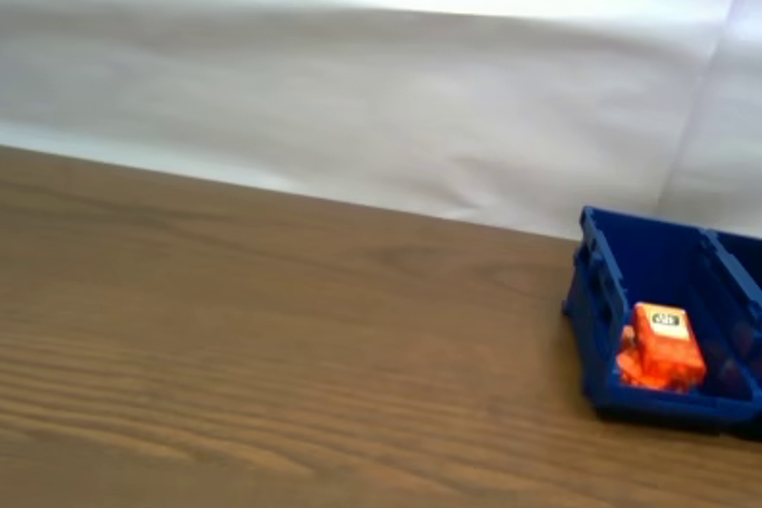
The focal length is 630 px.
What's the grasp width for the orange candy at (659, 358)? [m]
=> 0.050 meters
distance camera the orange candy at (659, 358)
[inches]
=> 15.3 inches
